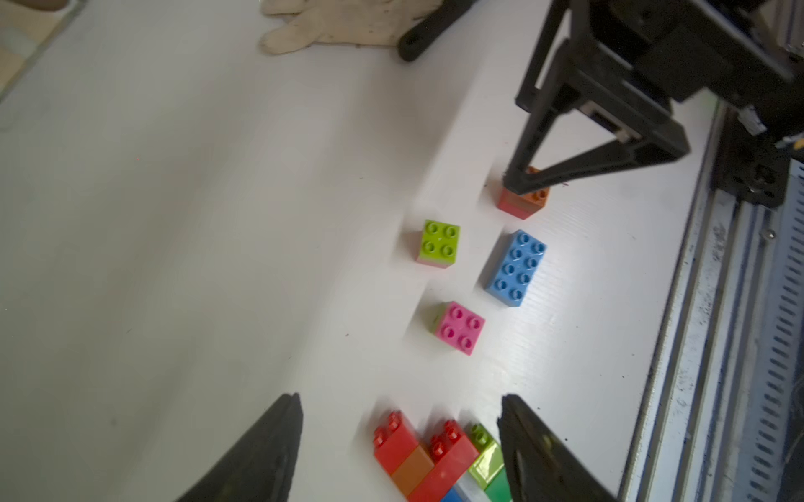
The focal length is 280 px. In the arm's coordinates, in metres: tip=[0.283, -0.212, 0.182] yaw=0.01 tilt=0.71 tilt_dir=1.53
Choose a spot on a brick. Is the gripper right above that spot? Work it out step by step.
Brick: pixel (459, 325)
Going straight down, the gripper lands at: (392, 354)
Offset right in the picture: about 0.054 m
Offset up in the picture: about 0.024 m
Picture right, in the arm's axes = (cos(yaw), sin(yaw)) = (cos(0.01), sin(0.01)) = (1.000, 0.010)
Picture up, in the arm's axes = (-sin(yaw), cos(yaw)) = (-0.010, 1.000)
Move = offset right * picture right + offset up * picture up = 0.054 * (1.000, 0.010) + 0.024 * (-0.010, 1.000) = (0.054, 0.025) m
Target = tip + move = (0.283, -0.212) + (0.054, 0.025) = (0.337, -0.187) m
Distance to move = sqrt(0.054^2 + 0.025^2) = 0.060 m
Lined up (within 0.02 m)? 0.060 >= 0.02, so no
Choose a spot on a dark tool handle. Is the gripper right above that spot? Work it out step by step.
Dark tool handle: pixel (414, 42)
Going straight down, the gripper lands at: (392, 354)
Offset right in the picture: about 0.023 m
Offset up in the picture: about 0.314 m
Picture right, in the arm's axes = (cos(yaw), sin(yaw)) = (cos(0.01), sin(0.01)) = (1.000, 0.010)
Picture up, in the arm's axes = (-sin(yaw), cos(yaw)) = (-0.010, 1.000)
Move = offset right * picture right + offset up * picture up = 0.023 * (1.000, 0.010) + 0.314 * (-0.010, 1.000) = (0.020, 0.314) m
Target = tip + move = (0.283, -0.212) + (0.020, 0.314) = (0.303, 0.102) m
Distance to move = sqrt(0.020^2 + 0.314^2) = 0.315 m
Lined up (within 0.02 m)? 0.315 >= 0.02, so no
